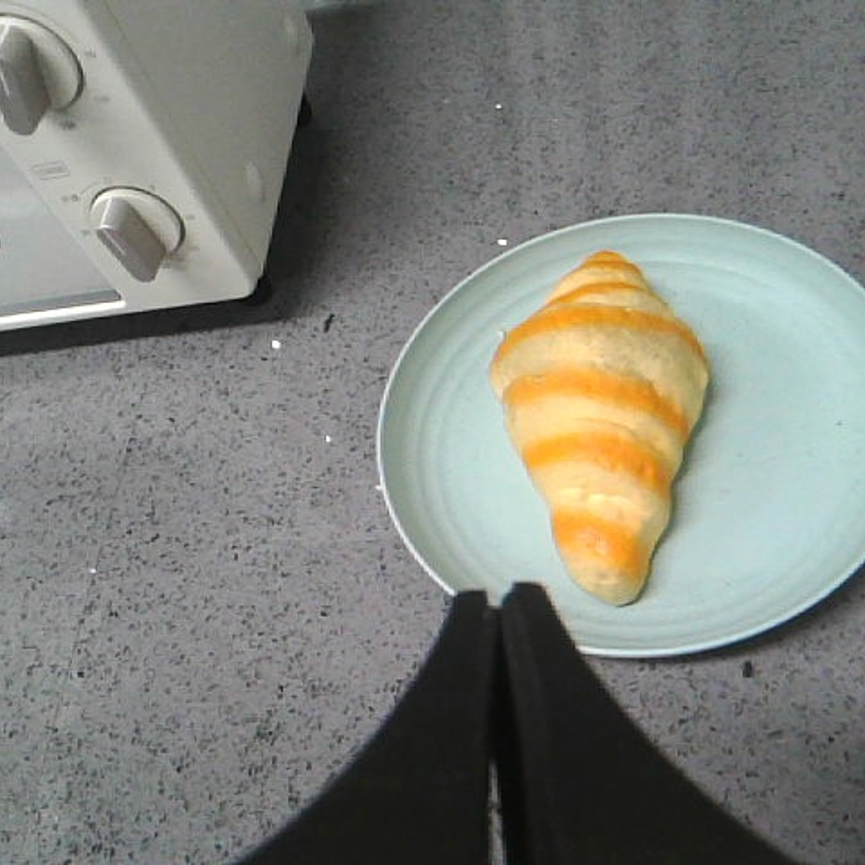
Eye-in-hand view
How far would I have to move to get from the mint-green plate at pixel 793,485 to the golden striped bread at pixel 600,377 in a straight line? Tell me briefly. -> Around 8.2 centimeters, point to point.
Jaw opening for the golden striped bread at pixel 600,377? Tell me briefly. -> 7.3 centimeters
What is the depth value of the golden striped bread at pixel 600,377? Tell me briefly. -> The camera is 31.7 centimeters from the golden striped bread at pixel 600,377.
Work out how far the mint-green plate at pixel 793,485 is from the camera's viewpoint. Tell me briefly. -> I'd say 32.5 centimeters.
